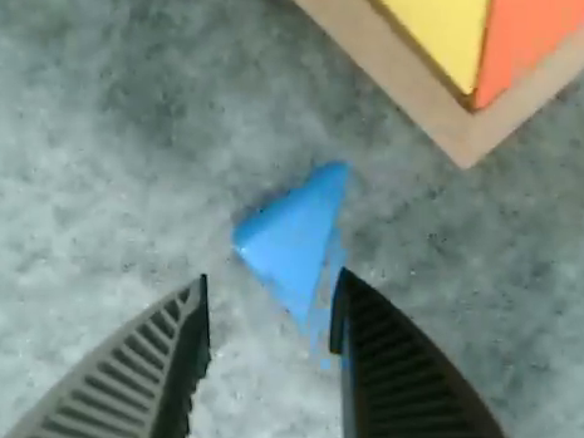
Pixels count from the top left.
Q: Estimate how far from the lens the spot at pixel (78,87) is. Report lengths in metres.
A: 0.128
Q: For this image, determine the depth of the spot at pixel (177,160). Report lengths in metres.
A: 0.139
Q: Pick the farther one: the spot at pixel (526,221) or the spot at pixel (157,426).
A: spot at pixel (526,221)
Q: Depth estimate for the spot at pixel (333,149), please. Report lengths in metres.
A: 0.142
